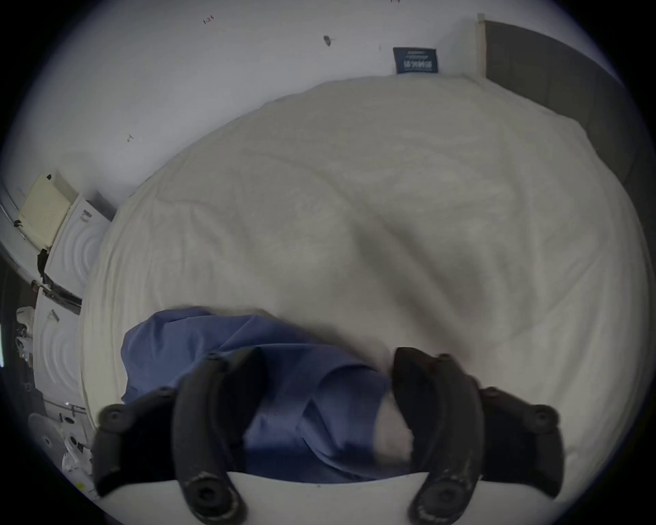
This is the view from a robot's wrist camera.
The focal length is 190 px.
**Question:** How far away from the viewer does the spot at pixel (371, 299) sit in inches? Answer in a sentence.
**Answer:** The image puts the spot at pixel (371, 299) at a depth of 4.6 in.

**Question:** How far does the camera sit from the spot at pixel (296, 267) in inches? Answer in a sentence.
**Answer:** Seen from the camera, the spot at pixel (296, 267) lies at a depth of 5.6 in.

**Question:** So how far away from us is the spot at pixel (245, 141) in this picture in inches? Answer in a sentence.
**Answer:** As far as I can tell, the spot at pixel (245, 141) is 11.8 in from the camera.

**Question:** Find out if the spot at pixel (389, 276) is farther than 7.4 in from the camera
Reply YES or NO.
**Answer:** NO.

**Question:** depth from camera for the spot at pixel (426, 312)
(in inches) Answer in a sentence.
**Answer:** Along the camera's viewing axis, the spot at pixel (426, 312) is 4.0 in out.

